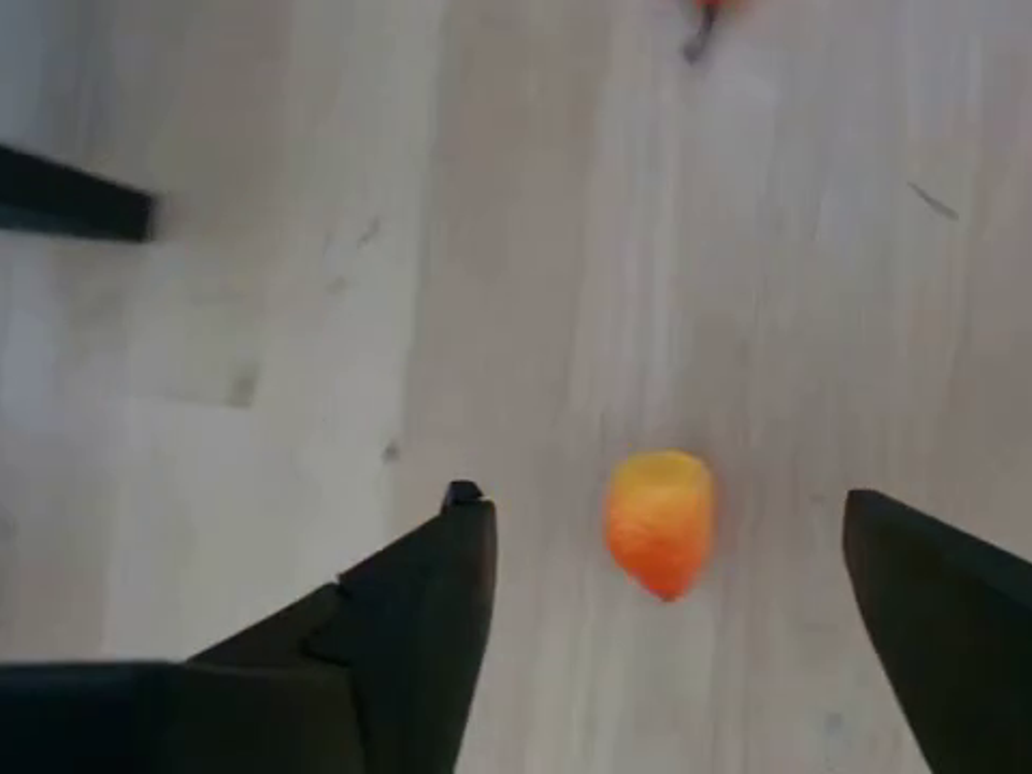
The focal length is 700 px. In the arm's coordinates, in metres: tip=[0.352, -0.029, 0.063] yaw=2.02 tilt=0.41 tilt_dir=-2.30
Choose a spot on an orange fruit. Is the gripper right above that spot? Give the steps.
Orange fruit: at (663, 480)
Spot straight below the gripper: (683, 484)
Gap right in the image: about -0.005 m
Gap up in the image: about 0.001 m
Image right, in the arm's axes = (cos(yaw), sin(yaw)) = (cos(2.02), sin(2.02)) = (-0.434, 0.901)
Image up, in the arm's axes = (-sin(yaw), cos(yaw)) = (-0.901, -0.434)
Move = gap right * image right + gap up * image up = -0.005 * (-0.434, 0.901) + 0.001 * (-0.901, -0.434) = (0.001, -0.005) m
Target = tip + move = (0.352, -0.029) + (0.001, -0.005) = (0.353, -0.034) m
Length of the move = sqrt(0.001^2 + (-0.005)^2) = 0.005 m
Lined up (within 0.02 m)? 0.005 < 0.02, so yes
